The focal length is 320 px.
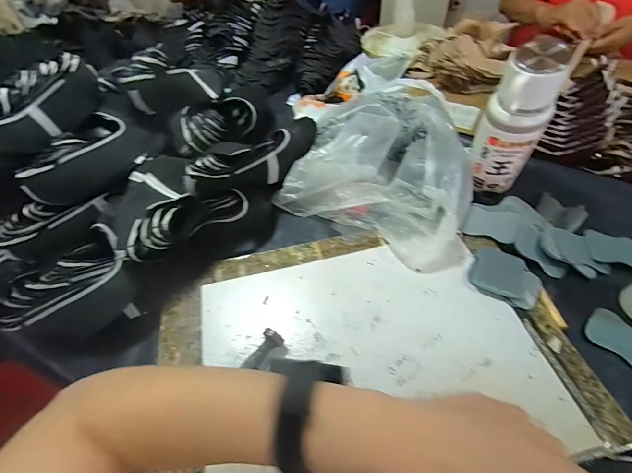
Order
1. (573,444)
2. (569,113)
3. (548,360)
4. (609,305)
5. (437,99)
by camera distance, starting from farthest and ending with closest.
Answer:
(437,99)
(569,113)
(609,305)
(548,360)
(573,444)

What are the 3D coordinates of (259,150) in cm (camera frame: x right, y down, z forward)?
(-9.0, -13.5, 49.7)

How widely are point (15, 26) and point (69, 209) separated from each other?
1.060m

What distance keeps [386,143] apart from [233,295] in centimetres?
35.2

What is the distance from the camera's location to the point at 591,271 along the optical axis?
17.23 inches

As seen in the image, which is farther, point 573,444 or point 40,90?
point 40,90

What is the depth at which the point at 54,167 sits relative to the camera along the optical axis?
43.6 centimetres

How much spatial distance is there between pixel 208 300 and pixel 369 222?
272 mm

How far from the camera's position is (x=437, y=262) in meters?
0.456

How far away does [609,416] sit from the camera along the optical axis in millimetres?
332

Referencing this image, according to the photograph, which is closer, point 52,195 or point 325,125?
point 52,195

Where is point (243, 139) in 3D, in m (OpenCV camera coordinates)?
(-0.141, -0.187, 0.610)

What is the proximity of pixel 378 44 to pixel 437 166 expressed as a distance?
57.6 cm

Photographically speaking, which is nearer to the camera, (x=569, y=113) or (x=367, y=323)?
(x=367, y=323)

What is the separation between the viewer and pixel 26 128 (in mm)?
459

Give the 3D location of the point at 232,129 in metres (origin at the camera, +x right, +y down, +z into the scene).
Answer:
(-0.161, -0.204, 0.604)

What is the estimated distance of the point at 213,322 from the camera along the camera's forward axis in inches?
16.15

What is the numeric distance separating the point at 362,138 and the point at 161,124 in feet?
1.200

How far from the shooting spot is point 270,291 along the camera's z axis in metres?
0.437

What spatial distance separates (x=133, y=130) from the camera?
526mm

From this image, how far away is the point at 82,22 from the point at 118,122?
2.523 ft

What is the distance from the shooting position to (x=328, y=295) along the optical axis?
0.436 m

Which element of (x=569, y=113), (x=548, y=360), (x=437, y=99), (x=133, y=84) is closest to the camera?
(x=548, y=360)
